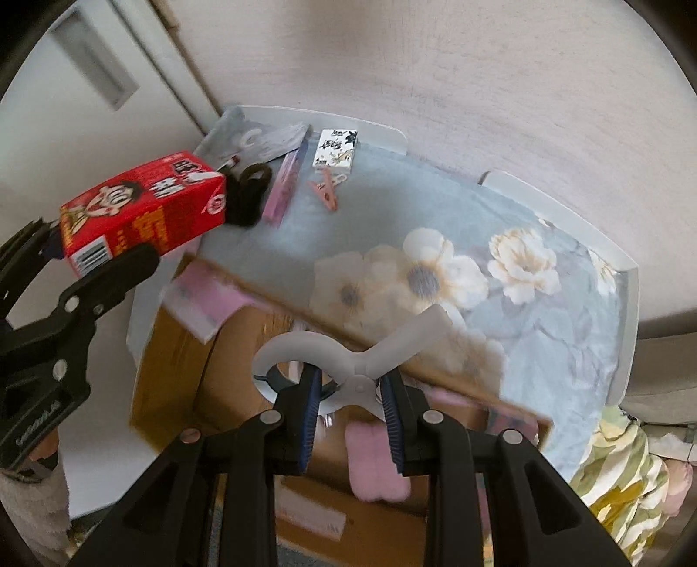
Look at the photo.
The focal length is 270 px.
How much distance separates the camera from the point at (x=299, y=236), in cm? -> 29.0 cm
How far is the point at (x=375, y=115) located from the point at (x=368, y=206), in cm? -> 10.9 cm
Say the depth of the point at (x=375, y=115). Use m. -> 0.254 m
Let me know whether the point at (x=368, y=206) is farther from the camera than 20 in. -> no
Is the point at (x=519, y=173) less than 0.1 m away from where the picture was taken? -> no
